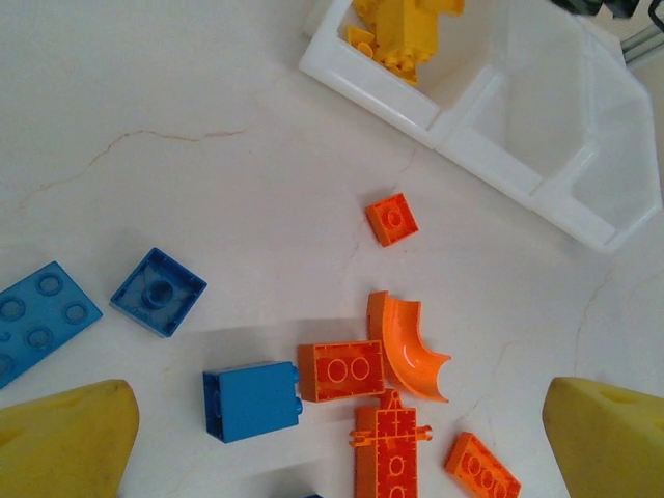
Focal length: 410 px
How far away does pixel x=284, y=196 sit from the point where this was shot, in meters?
0.266
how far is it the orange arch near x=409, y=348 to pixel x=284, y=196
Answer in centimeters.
13.1
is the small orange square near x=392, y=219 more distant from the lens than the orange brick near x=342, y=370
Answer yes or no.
Yes
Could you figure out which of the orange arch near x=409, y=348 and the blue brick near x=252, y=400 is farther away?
orange arch
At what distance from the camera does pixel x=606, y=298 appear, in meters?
0.447
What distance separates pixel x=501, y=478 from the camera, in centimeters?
29.4
